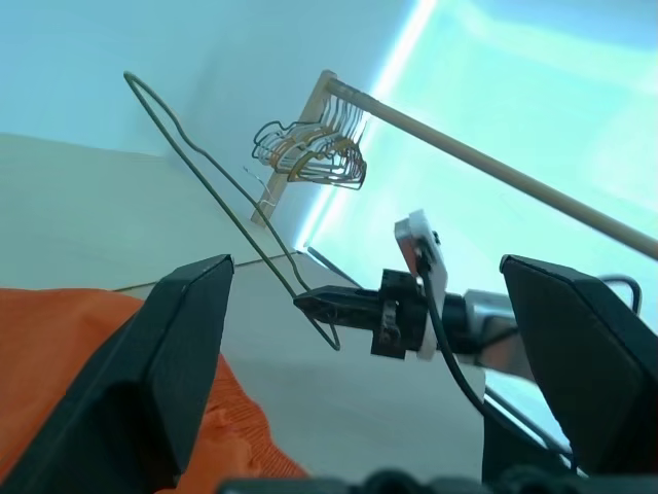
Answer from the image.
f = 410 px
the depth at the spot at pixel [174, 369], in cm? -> Maybe 6.9cm.
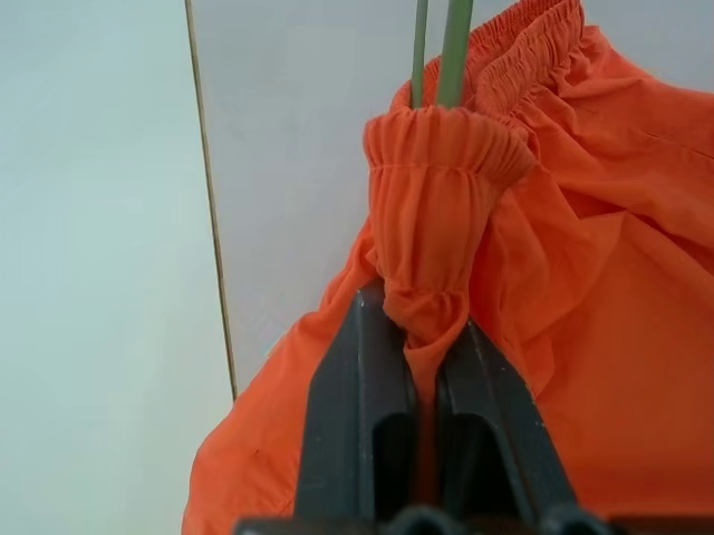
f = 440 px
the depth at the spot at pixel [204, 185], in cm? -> Maybe 36.3cm.
